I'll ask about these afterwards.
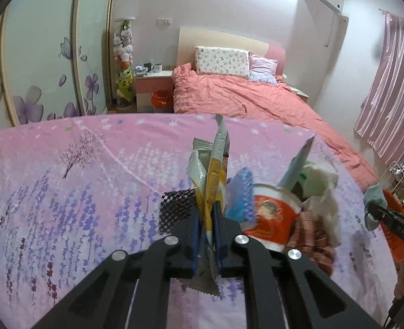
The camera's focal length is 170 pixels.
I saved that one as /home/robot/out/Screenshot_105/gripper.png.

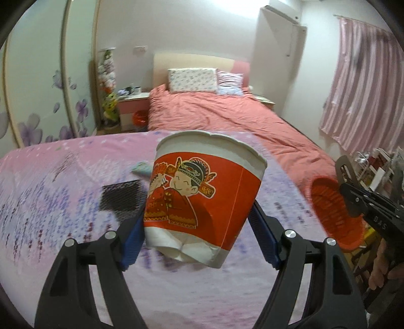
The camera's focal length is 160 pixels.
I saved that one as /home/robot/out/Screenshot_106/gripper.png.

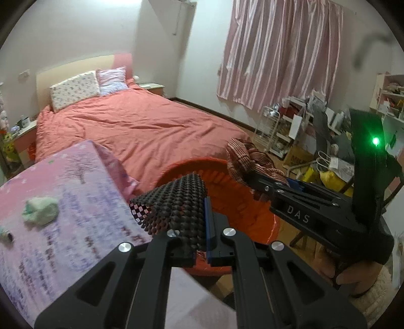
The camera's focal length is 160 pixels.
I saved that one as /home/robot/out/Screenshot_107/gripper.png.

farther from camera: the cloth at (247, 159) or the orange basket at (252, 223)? The orange basket
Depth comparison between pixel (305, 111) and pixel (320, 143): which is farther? Pixel (305, 111)
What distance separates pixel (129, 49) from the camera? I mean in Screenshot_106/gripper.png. 149.5 centimeters
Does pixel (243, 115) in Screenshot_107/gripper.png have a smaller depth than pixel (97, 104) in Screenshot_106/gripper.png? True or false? False
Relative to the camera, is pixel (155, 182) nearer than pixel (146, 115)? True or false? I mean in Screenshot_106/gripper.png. True
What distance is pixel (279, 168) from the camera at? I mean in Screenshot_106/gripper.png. 40.1 centimeters
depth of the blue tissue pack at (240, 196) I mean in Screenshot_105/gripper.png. 17.4 centimeters
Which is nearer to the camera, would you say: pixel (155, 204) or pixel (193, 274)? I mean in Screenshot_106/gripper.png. Pixel (155, 204)
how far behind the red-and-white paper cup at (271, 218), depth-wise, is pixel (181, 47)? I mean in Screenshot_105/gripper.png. 147.6 centimeters
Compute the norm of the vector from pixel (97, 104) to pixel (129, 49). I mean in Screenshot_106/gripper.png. 91.4 centimeters
